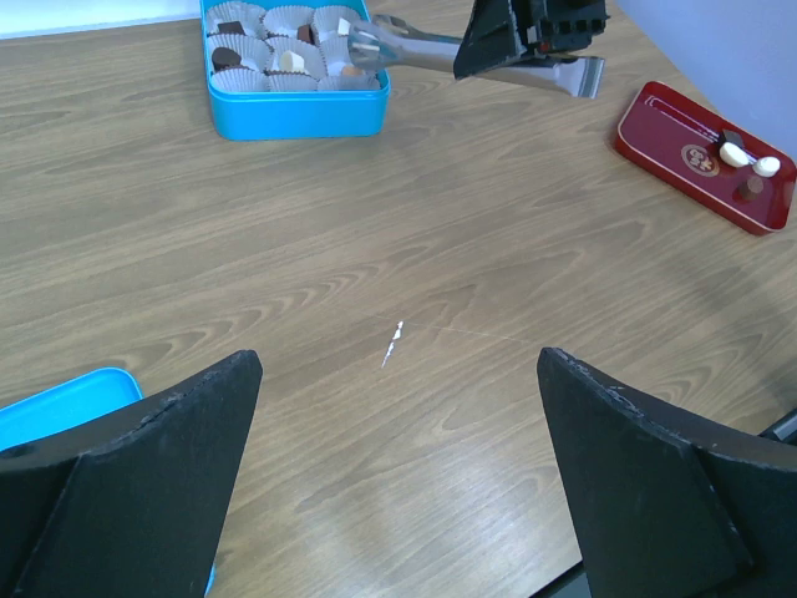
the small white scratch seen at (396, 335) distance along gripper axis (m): 0.181
